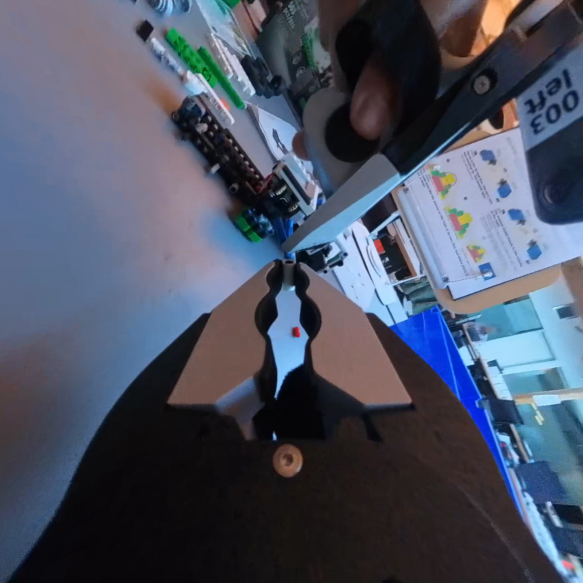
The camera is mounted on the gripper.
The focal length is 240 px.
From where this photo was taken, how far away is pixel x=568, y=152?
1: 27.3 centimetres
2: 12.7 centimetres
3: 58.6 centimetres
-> 2: 12.7 centimetres
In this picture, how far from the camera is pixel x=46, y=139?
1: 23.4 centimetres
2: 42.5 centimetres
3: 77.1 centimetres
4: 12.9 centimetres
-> 4: 12.9 centimetres
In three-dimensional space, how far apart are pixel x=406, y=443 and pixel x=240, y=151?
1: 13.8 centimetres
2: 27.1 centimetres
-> 2: 27.1 centimetres
